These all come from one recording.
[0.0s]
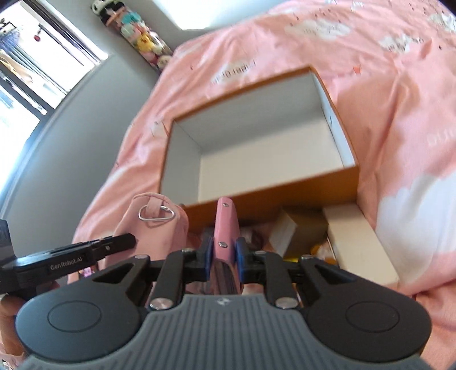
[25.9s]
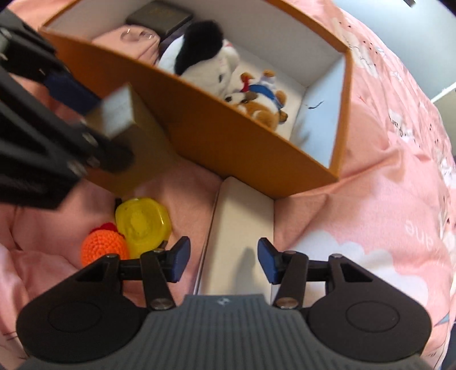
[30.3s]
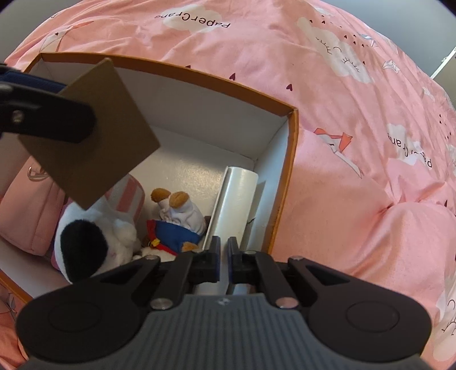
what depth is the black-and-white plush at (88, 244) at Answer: That's 11.3 centimetres.
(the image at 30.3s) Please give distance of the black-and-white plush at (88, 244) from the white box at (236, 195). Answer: ~11.9 centimetres
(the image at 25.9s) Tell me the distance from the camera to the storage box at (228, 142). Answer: The depth is 16.0 centimetres.
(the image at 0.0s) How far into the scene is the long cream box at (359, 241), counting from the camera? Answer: The long cream box at (359, 241) sits about 21.2 centimetres away.
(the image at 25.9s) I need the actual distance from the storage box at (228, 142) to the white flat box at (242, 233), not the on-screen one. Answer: That's roughly 7.7 centimetres.
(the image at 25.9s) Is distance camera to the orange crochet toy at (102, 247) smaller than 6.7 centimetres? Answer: No.
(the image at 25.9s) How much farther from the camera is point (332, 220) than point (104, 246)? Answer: Looks like 4.1 centimetres.
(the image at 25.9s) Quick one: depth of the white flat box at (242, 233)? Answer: Depth: 18.0 centimetres.
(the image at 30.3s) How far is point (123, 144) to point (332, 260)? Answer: 17.8 centimetres or so.
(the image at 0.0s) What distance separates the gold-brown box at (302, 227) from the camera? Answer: Roughly 23.6 centimetres from the viewpoint.
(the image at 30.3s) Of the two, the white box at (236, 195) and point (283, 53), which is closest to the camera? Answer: The white box at (236, 195) is closest.
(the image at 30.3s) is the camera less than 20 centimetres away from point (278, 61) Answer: No.
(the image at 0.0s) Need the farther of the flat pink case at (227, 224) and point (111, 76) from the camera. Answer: Farther: point (111, 76)
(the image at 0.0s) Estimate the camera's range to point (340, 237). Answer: Close to 22.9 centimetres.
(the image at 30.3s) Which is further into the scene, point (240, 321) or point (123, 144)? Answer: Point (123, 144) is farther.
